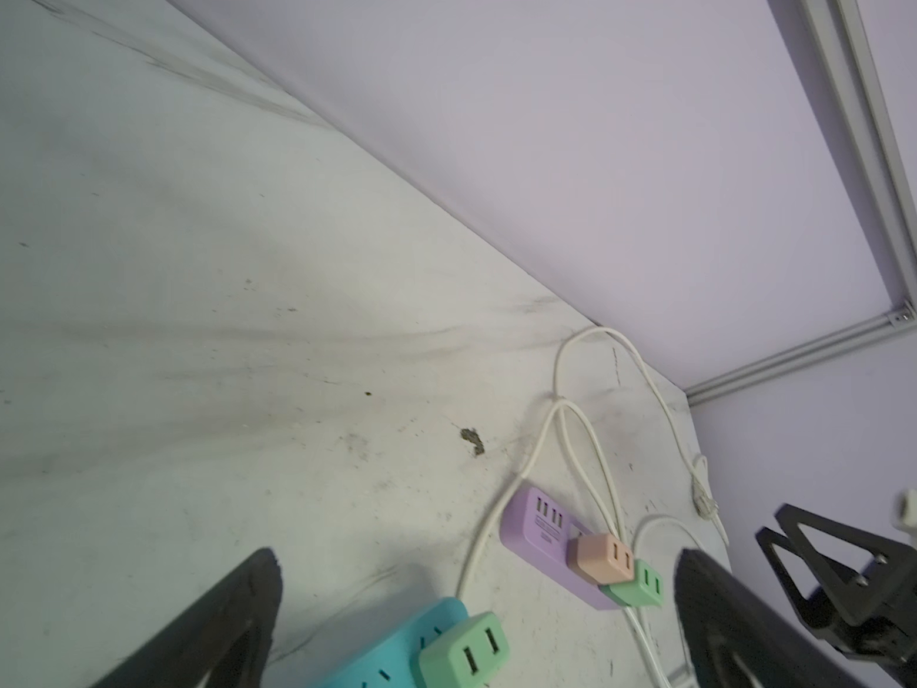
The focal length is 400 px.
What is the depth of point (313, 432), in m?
0.290
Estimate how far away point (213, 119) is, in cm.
33.5
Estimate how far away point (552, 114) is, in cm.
45.2
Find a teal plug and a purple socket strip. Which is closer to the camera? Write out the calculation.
Teal plug: at (464, 657), depth: about 21.8 cm
Purple socket strip: at (538, 525), depth: about 36.7 cm
Depths: 21.8 < 36.7
Answer: teal plug
